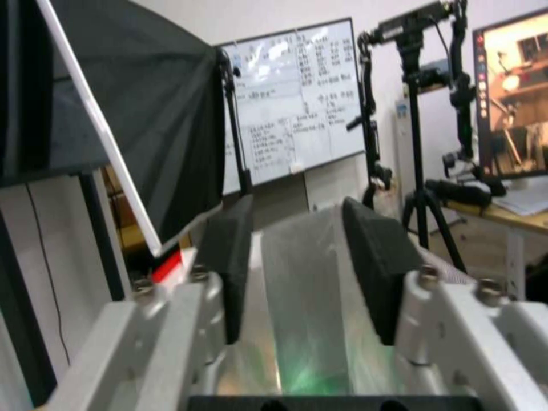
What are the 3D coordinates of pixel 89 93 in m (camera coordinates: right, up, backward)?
(-0.513, 0.235, -0.764)

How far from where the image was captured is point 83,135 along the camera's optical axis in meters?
0.911

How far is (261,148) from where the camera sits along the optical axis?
7.515 feet

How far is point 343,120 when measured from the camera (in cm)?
242.1

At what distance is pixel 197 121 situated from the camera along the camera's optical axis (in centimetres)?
87.7

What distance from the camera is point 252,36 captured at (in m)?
2.252

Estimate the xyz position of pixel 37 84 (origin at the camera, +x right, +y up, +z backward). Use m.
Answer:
(-0.659, 0.254, -0.766)

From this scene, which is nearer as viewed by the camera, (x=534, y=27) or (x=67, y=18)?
(x=67, y=18)

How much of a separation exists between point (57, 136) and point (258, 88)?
1598 mm

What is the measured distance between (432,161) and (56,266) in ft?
9.600

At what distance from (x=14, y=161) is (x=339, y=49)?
220.0 centimetres

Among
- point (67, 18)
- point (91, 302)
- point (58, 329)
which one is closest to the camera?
point (67, 18)

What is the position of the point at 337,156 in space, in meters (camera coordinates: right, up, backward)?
(0.556, 0.332, -2.450)

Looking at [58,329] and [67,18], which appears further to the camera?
[58,329]

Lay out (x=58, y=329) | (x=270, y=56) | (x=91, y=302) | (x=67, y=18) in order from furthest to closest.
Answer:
(x=270, y=56), (x=91, y=302), (x=58, y=329), (x=67, y=18)

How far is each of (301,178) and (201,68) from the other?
1.822 m

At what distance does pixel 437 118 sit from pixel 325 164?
116.9 cm

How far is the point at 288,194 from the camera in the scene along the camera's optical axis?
103.67 inches

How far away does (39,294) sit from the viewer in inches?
33.77

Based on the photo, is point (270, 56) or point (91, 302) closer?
point (91, 302)

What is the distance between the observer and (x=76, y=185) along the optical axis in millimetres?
1118

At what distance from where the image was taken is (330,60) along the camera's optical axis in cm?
230.5

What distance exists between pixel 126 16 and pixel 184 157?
0.345 metres
